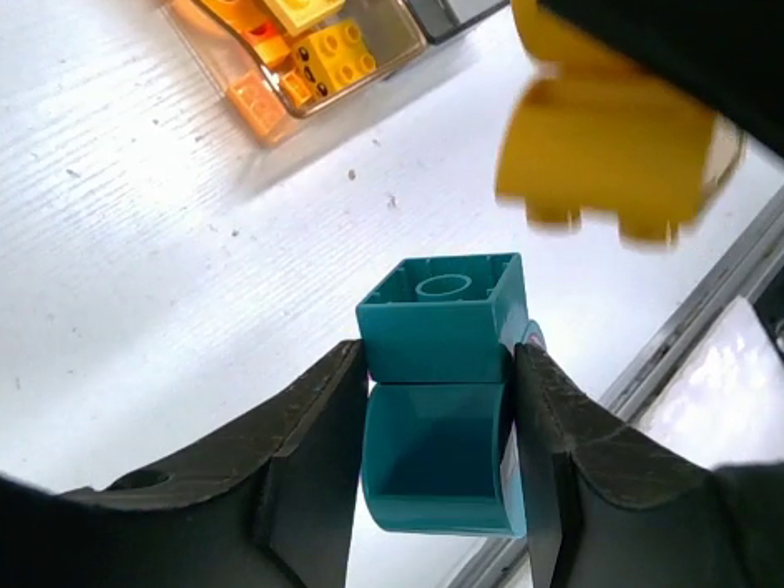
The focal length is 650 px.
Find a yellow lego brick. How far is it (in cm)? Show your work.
Location: (334, 58)
Edges: (303, 72), (365, 43)
Size in the image = sqrt((365 - 303)^2 + (72 - 43)^2) = 68 px
Real size ≈ 3.5 cm
Distance from the camera = focal length * real size / size in the image = 650 * 3.5 / 68 = 33.5 cm
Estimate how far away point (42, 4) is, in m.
0.28
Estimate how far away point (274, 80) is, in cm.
32.0
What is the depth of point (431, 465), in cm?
13.7
